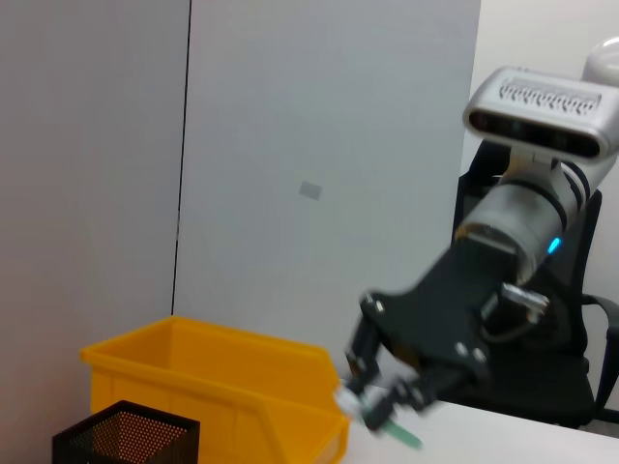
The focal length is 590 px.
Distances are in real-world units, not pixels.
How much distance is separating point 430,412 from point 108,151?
1.633ft

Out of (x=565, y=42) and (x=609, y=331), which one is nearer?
(x=609, y=331)

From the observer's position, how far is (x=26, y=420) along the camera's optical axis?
0.55m

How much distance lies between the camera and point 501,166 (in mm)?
2129

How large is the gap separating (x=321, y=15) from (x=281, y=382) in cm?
49.3

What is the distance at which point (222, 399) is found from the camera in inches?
18.50

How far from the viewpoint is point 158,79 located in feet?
2.49

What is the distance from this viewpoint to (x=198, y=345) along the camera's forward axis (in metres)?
0.62

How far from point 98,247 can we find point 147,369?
0.21 m

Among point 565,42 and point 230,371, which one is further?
point 565,42

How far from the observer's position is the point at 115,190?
677 millimetres

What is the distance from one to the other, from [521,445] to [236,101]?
0.57m

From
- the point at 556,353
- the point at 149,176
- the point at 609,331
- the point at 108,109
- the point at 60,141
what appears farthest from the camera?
the point at 556,353

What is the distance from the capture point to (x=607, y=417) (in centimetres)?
262.1

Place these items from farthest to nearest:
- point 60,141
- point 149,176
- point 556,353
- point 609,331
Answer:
1. point 556,353
2. point 609,331
3. point 149,176
4. point 60,141

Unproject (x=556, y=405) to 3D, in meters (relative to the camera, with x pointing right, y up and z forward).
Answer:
(0.685, -0.463, 1.607)

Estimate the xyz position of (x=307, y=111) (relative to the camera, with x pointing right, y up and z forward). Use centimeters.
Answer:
(0.6, 17.2, 82.2)

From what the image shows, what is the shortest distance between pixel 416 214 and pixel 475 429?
0.934 feet

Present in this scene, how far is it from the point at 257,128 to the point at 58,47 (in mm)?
334

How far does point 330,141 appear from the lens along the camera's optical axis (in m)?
0.82

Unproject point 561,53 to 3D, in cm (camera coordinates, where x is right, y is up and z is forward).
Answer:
(97.3, 68.2, 223.8)

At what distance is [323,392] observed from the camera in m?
0.58

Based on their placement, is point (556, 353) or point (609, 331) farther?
point (556, 353)
